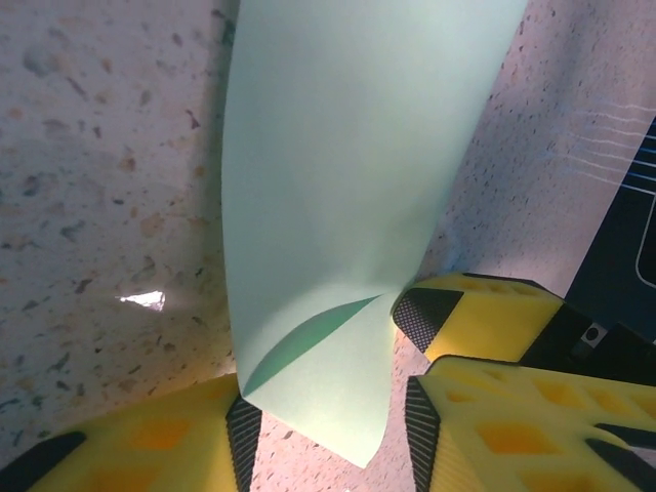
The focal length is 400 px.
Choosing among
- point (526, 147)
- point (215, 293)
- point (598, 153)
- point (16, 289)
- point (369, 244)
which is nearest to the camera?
point (16, 289)

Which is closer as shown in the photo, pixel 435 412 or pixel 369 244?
pixel 435 412

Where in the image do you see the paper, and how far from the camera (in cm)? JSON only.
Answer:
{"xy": [328, 185], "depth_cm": 9.3}

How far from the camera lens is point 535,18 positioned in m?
0.14

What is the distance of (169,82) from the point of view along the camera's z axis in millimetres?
61

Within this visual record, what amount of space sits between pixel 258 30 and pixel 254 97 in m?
0.01

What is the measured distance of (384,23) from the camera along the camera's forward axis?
86mm

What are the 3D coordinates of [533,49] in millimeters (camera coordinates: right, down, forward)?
(80, -76, 154)

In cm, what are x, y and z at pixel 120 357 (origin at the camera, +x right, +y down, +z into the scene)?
(-3.9, 2.1, 7.4)

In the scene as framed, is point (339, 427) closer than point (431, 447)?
No

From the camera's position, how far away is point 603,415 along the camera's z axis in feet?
0.28

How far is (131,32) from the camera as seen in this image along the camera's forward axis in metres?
0.06

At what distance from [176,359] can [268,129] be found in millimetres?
51

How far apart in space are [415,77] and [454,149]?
0.04m

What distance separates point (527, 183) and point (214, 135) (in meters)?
0.20

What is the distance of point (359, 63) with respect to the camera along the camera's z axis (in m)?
0.09

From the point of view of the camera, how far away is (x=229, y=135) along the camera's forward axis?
72mm

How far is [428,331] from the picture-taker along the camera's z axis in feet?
0.50
